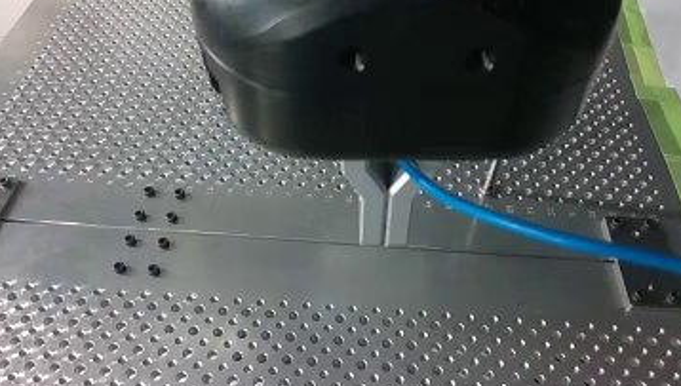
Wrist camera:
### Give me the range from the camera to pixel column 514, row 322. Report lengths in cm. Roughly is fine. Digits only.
49

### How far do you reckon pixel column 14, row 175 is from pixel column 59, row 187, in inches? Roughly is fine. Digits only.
2

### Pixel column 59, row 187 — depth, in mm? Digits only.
577

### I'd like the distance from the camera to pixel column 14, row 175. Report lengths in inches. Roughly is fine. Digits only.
23

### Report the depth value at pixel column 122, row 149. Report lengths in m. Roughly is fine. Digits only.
0.62

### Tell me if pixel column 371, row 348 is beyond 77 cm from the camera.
No

